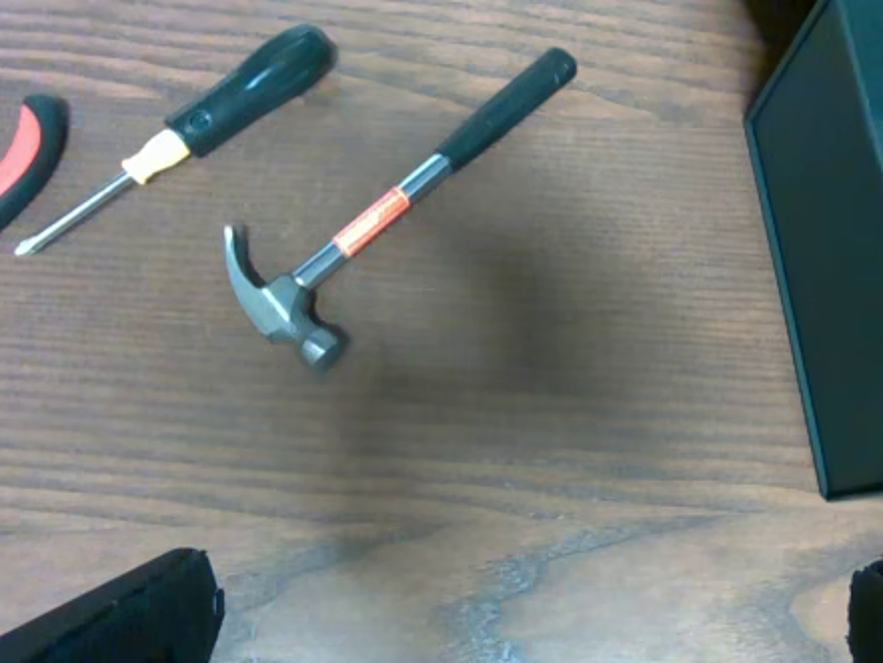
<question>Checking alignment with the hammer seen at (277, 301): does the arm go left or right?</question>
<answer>Left</answer>
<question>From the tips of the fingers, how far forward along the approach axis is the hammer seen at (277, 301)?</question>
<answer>Approximately 158 millimeters</answer>
